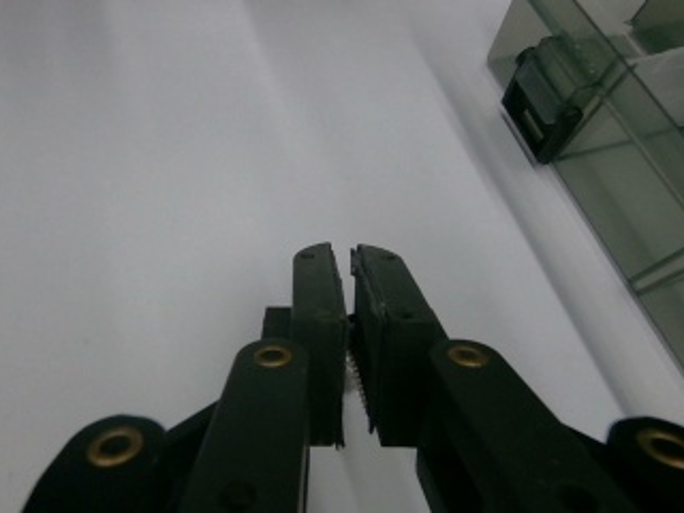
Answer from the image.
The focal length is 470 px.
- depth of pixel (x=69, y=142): 6 inches
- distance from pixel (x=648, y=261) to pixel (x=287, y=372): 4 inches
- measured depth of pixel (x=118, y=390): 5 inches
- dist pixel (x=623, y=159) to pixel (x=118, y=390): 6 inches
